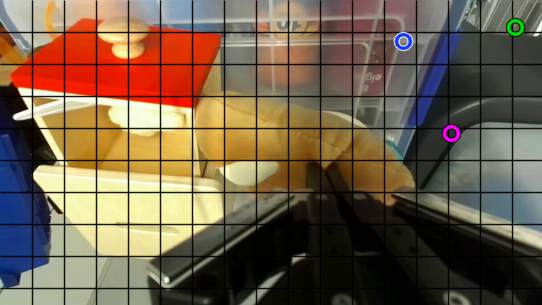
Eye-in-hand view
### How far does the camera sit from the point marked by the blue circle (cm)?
26.0

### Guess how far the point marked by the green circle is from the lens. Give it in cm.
84.7

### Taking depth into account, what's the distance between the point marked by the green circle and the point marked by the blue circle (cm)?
84.6

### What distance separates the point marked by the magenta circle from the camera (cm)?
39.1

